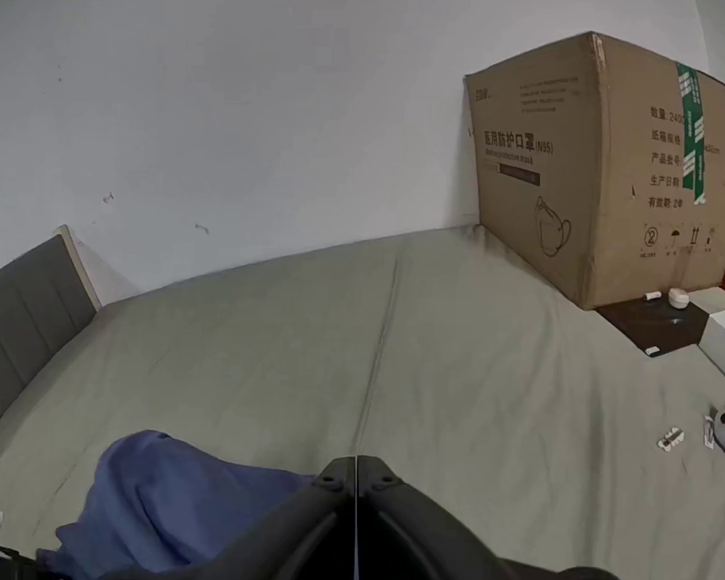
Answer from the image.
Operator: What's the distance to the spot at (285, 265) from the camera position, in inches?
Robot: roughly 39.3 in
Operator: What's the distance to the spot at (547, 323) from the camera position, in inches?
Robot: roughly 20.6 in
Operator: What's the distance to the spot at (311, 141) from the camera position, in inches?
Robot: roughly 37.5 in
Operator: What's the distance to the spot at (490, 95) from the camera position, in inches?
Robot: roughly 30.3 in
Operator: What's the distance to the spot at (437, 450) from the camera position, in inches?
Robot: roughly 13.3 in
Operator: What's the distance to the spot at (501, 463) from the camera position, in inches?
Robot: roughly 12.1 in
